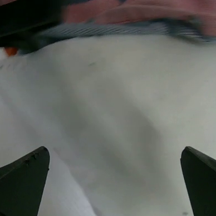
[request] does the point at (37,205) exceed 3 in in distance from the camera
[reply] Yes
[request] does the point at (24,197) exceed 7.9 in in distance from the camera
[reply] No
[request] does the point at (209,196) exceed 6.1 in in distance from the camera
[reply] No
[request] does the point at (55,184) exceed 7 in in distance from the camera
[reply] Yes
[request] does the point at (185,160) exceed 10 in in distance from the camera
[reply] No
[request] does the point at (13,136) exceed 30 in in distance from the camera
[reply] No
